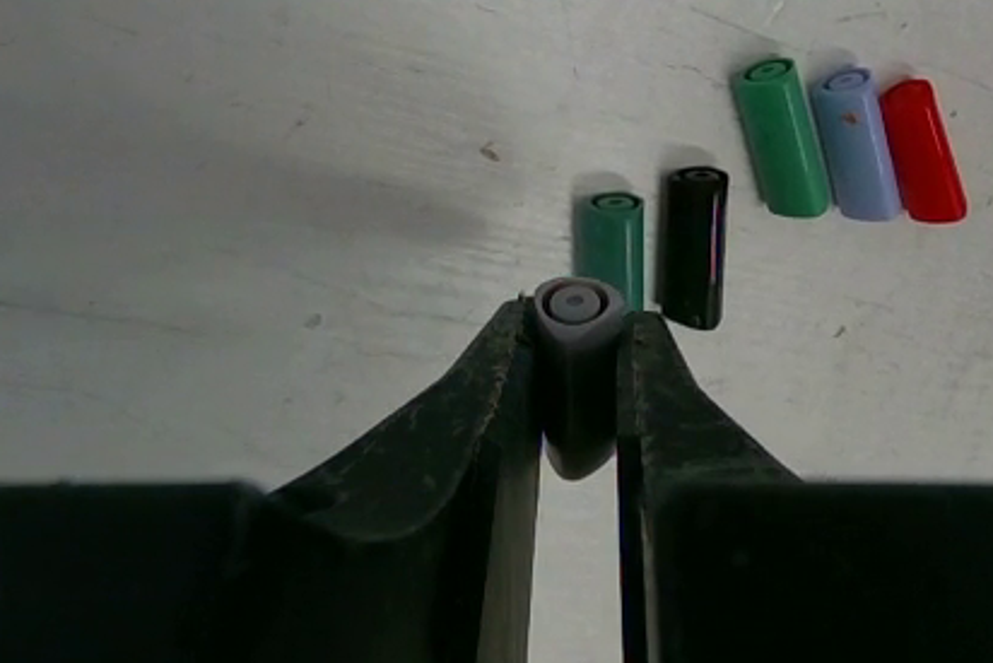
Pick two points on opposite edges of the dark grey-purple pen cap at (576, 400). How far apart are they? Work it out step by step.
True size ≈ 3.0 cm
Edges: (576, 278), (576, 478)
Size in pixels = 478 - 278 = 200 px
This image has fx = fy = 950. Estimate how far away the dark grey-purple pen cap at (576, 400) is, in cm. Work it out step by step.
Distance from the camera = focal length × true size / size in pixels = 950 × 3.0 / 200 = 14.2 cm
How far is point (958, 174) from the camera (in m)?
0.20
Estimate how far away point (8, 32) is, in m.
0.13
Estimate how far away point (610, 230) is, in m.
0.17
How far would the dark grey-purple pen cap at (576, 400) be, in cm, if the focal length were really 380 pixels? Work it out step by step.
Distance from the camera = focal length × true size / size in pixels = 380 × 3.0 / 200 = 5.7 cm
